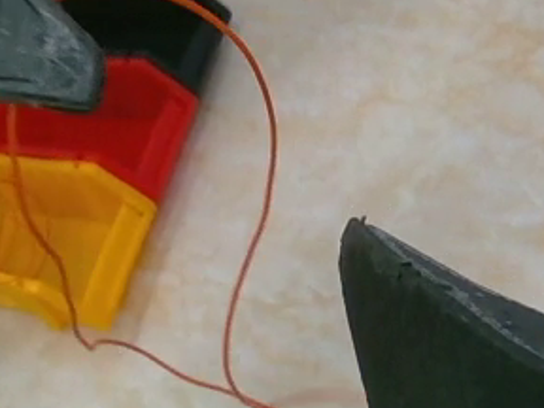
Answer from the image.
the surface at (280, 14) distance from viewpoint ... 78.3 cm
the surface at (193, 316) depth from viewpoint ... 59.5 cm
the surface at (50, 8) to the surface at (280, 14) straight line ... 64.6 cm
